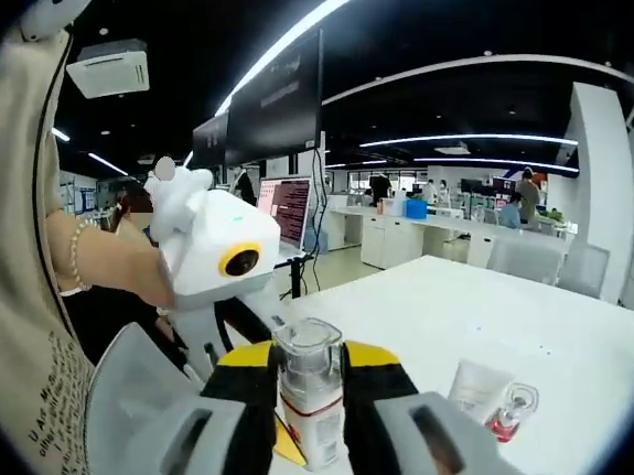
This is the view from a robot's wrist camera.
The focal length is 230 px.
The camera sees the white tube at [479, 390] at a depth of 13 cm.
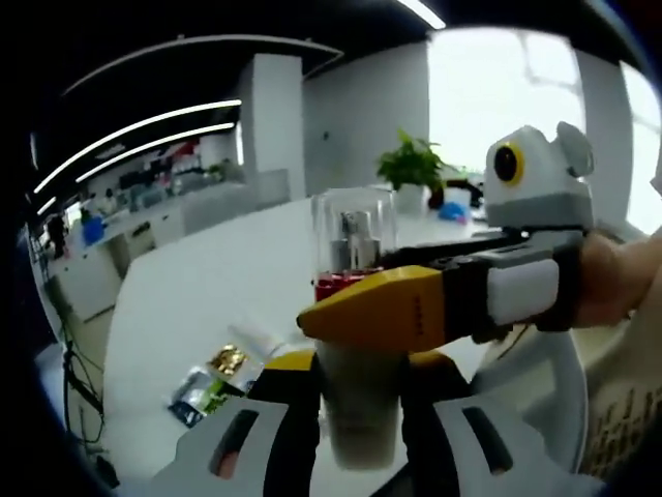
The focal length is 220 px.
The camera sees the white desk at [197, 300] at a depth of 45 cm.
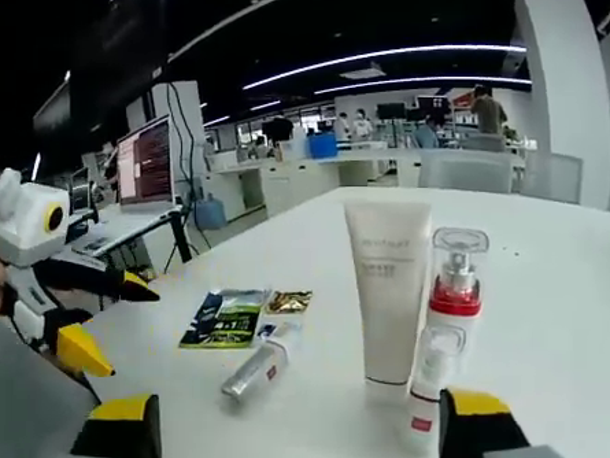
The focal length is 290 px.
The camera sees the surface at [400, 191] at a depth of 109 cm.
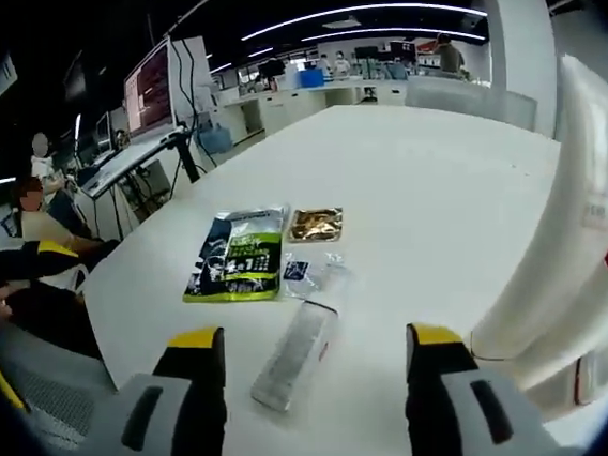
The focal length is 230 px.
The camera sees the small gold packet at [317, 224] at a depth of 27 cm.
